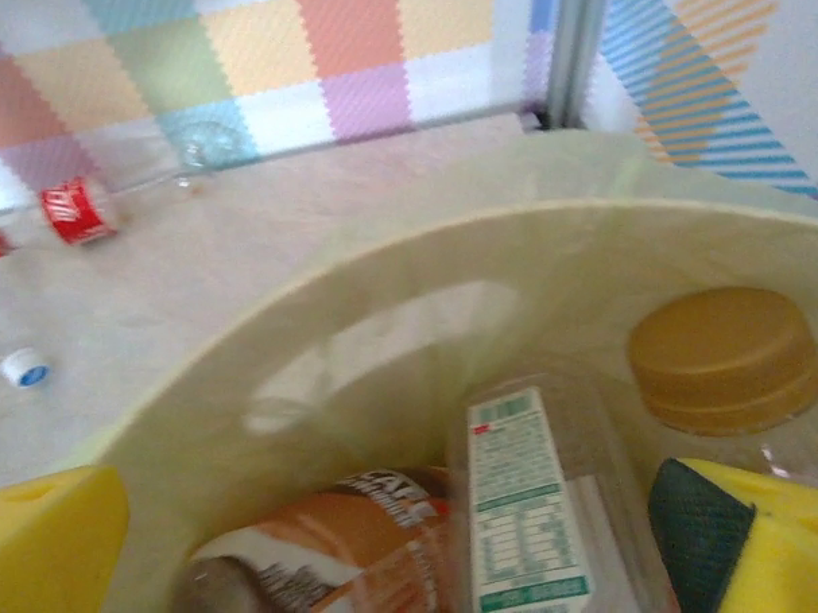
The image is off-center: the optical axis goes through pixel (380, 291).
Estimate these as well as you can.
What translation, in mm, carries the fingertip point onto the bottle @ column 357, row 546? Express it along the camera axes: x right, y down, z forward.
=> (-8, 35, 51)
